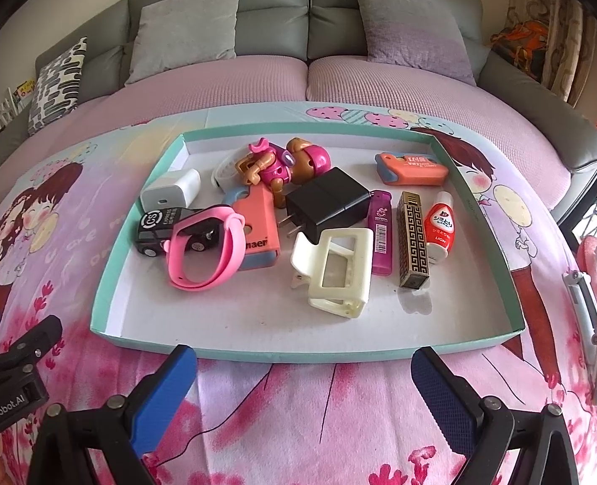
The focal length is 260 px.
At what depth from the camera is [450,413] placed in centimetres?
6.1

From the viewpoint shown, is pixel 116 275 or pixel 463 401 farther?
pixel 116 275

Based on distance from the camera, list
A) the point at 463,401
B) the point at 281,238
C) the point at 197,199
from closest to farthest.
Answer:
the point at 463,401 → the point at 281,238 → the point at 197,199

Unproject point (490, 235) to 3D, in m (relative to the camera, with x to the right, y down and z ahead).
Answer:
(0.154, -0.011, 0.166)

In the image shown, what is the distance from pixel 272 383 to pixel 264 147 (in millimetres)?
161

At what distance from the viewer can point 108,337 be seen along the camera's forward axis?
123 millimetres

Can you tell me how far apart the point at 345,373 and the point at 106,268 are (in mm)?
179

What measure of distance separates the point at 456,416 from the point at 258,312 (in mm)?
129

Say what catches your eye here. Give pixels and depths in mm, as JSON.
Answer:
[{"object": "shallow cardboard tray", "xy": [481, 342], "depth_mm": 116}, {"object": "soft pink wristband", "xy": [205, 251], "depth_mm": 190}, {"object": "glossy black toy car", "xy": [152, 228], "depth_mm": 171}, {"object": "magenta lighter", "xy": [381, 236], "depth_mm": 182}, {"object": "gold-and-black key-patterned case", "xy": [413, 240], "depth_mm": 168}]

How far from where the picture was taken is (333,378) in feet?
0.440

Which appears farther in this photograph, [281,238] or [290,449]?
[281,238]

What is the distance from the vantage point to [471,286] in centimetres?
16.5

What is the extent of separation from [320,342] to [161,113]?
0.502 meters

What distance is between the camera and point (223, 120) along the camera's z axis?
33.1 cm

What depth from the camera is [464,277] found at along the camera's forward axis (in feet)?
0.557

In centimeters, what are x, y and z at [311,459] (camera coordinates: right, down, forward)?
(0.7, 11.7, 10.4)

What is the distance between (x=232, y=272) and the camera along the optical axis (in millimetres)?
154

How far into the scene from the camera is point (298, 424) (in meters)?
0.118
